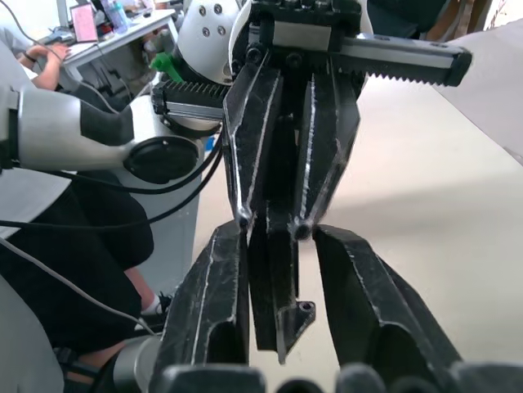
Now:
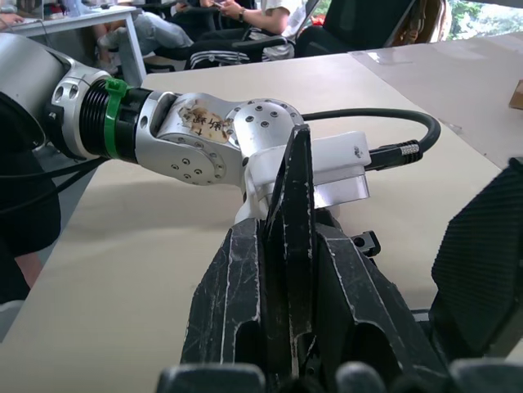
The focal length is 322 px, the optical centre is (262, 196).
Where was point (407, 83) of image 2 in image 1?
[469, 98]
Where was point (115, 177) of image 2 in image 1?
hidden
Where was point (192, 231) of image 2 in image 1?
hidden
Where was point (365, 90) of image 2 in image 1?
[425, 113]
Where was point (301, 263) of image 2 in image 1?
on the gripper
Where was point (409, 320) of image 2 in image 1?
on the gripper
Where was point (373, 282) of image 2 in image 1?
on the gripper
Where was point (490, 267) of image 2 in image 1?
on the gripper
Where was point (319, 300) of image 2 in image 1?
on the gripper
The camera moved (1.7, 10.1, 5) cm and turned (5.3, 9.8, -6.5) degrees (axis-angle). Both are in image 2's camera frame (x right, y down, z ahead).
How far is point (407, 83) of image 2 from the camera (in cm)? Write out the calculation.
In image 1: (469, 98)
Lens distortion: small
Without the rotation = (469, 98) rotated by (-5.3, -9.8, 6.5) degrees = (402, 155)
Parallax in y = 155 - 83 = 72 px
Pixels from centre = 155 - 196 = -41 px
Depth = (focal length * move down - pixels from centre * move ahead) / parallax = (322 * 10.1 - (-41) * 5) / 72 = (3252.2 - (-205)) / 72 = 3457.2 / 72 = 48.0 cm
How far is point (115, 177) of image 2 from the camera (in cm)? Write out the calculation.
In image 1: hidden, so can't triangulate
Depth by eye ~ 31.5 cm
